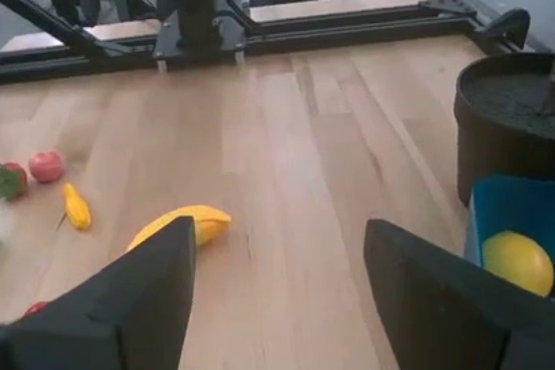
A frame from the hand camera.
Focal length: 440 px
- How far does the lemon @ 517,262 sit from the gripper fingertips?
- The lemon @ 517,262 is located 22.4cm from the end effector's fingertips.
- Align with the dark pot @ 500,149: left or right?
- To line up with the dark pot, the gripper must shift right.
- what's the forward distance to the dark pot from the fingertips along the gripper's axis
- In the pointing direction, the distance still to close between the jaws and the dark pot is 17.9cm.
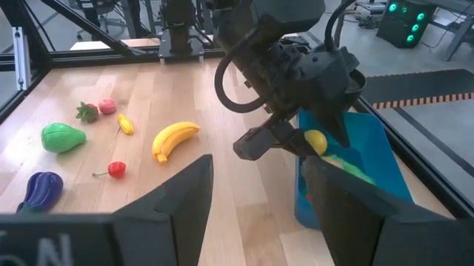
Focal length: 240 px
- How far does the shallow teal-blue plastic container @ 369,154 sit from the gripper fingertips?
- The shallow teal-blue plastic container is located 34.4cm from the end effector's fingertips.
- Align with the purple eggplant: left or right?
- To line up with the purple eggplant, the gripper must shift left.
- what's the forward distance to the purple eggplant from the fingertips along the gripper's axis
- In the pointing direction, the distance still to close between the jaws and the purple eggplant is 18.2cm.
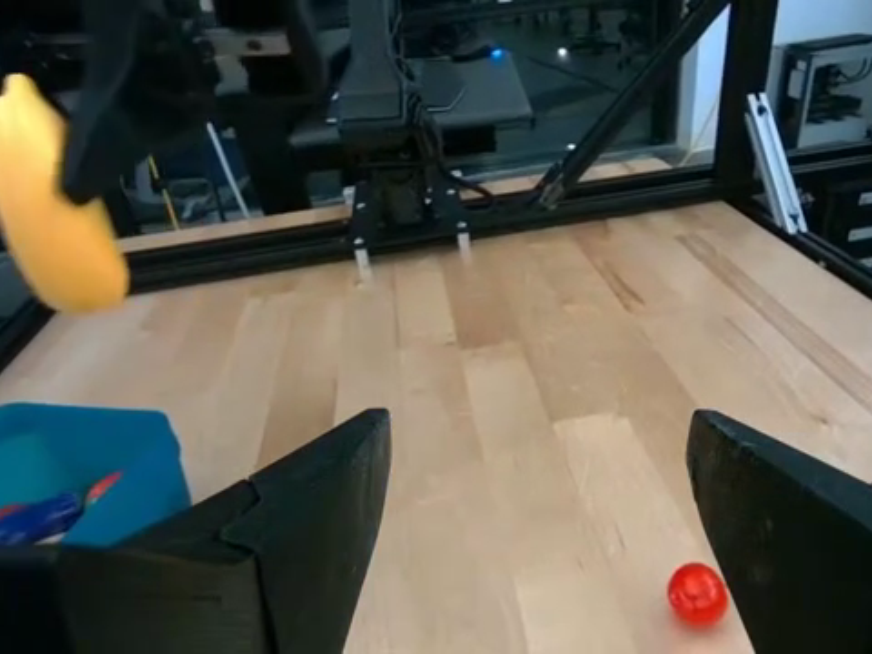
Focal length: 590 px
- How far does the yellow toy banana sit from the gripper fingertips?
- The yellow toy banana is located 20.9cm from the end effector's fingertips.
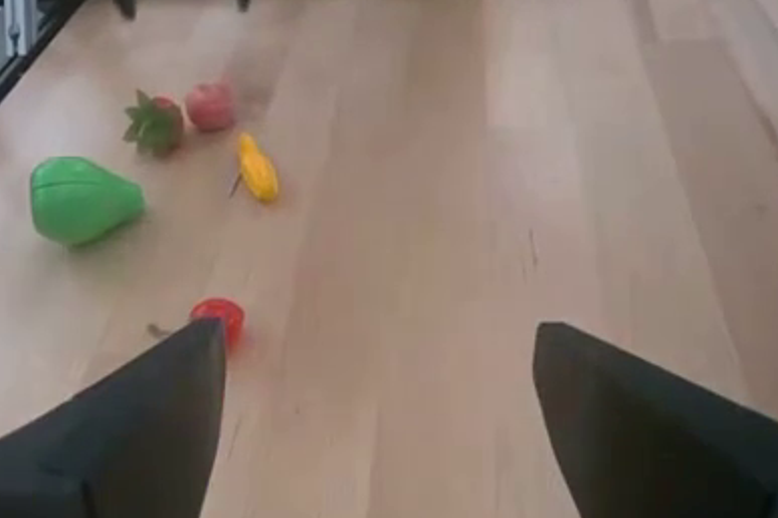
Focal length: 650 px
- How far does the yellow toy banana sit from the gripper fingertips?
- The yellow toy banana is located 28.1cm from the end effector's fingertips.
